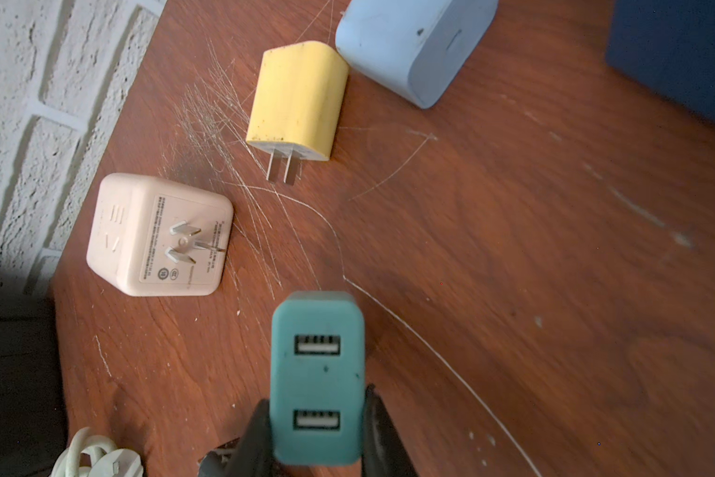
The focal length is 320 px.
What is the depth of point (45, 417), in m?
0.308
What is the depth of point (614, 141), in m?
0.091
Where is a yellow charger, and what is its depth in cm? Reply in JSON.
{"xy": [296, 102], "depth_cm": 13.7}
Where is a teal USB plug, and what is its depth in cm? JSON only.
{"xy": [315, 351], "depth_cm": 8.2}
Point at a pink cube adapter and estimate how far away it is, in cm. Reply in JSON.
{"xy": [159, 237], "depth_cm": 15.8}
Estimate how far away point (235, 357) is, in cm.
17.5
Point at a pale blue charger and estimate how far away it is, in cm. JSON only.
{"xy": [419, 24], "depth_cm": 10.4}
